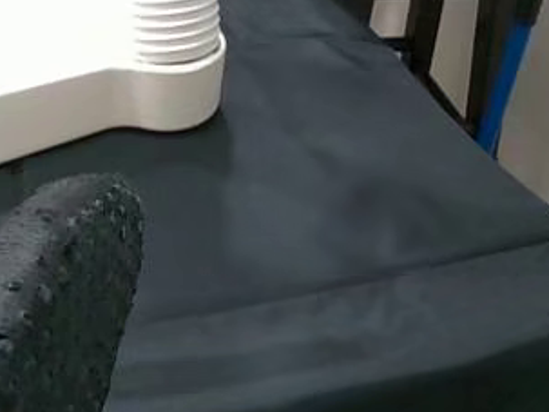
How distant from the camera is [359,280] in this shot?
1.015 feet

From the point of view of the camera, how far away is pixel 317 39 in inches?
18.63

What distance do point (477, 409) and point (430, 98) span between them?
0.631ft

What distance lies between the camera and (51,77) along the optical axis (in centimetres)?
34.2

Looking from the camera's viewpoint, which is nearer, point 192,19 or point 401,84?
point 192,19

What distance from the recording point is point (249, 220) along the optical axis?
0.334m

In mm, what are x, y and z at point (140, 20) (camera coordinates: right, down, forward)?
(-61, -84, 330)

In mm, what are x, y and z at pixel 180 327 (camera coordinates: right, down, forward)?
(-35, 45, 288)

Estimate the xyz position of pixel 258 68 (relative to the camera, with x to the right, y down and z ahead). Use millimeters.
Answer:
(-10, -83, 439)

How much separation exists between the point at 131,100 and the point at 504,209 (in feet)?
0.614

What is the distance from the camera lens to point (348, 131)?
1.285 ft

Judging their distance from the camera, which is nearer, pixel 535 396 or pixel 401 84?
pixel 535 396

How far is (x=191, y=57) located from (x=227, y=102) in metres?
0.067

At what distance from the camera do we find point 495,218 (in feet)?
1.125

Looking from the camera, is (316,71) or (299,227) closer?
(299,227)

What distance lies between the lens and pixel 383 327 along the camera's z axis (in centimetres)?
29.2

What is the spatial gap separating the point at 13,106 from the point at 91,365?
0.278 meters

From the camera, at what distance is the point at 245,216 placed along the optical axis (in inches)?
13.22

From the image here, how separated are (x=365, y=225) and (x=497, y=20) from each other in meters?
0.498

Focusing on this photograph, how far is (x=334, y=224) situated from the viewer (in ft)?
1.096

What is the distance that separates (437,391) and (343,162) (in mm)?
127
